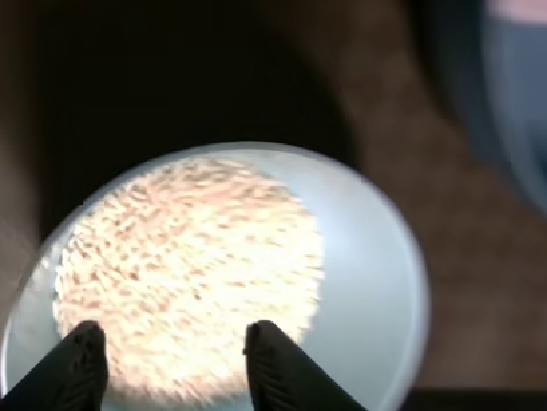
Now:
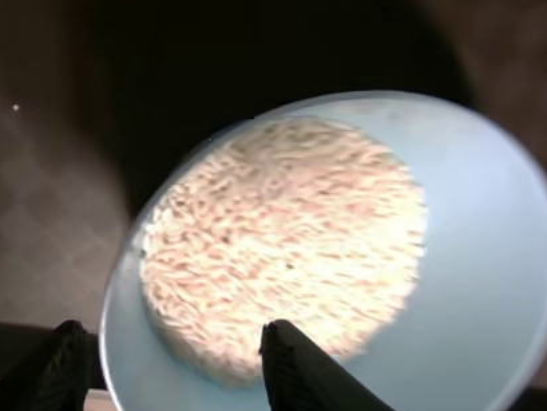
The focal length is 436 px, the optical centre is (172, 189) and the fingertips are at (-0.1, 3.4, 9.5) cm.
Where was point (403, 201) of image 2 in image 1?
[298, 229]
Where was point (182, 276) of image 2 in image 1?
[95, 314]
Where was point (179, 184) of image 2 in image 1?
[85, 226]
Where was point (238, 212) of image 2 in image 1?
[144, 249]
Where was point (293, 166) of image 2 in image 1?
[193, 204]
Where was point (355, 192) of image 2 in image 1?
[253, 224]
